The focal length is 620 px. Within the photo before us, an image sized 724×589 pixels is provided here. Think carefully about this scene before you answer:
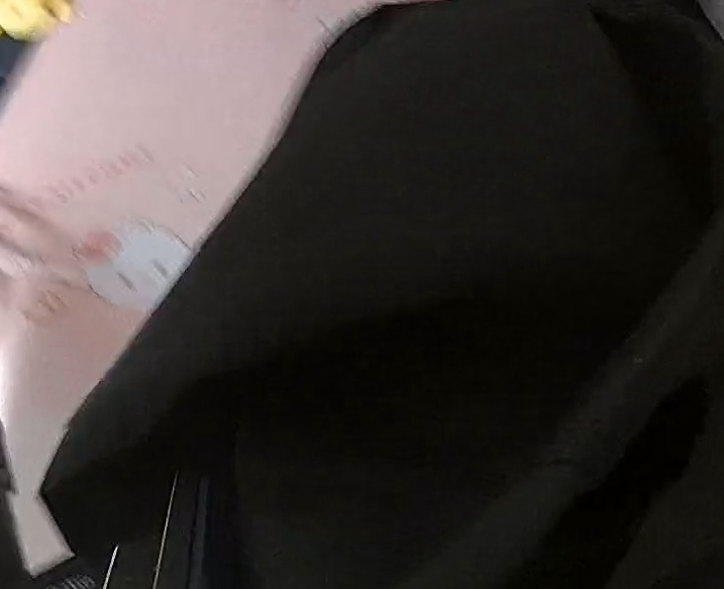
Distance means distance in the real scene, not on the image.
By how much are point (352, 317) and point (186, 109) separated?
2.375 feet

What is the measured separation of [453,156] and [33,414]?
81.4 cm

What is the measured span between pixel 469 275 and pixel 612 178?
37 mm

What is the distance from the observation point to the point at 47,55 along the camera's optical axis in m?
0.702

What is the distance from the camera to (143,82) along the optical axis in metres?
0.728

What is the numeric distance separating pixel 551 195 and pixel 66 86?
793 mm

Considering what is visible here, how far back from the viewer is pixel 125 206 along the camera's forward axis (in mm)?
845

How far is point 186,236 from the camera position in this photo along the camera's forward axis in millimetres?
872

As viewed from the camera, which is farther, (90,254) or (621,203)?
(90,254)

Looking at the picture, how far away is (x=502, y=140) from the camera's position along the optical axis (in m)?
0.115

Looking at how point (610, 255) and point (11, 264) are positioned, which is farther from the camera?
point (11, 264)

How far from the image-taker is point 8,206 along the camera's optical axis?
83.3 cm

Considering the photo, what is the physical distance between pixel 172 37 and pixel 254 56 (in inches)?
4.14

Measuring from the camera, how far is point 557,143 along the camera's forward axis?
11.5 cm

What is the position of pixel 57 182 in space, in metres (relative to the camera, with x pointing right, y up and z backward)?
(-0.440, 0.170, -0.824)

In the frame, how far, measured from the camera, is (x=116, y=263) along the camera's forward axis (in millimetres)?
905

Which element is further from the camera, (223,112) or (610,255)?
(223,112)

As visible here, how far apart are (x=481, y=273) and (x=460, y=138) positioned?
2.7cm

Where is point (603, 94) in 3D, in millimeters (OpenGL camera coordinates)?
(52, 41, -119)

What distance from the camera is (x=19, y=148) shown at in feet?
2.592

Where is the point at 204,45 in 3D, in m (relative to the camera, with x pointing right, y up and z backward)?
(-0.180, 0.304, -0.697)
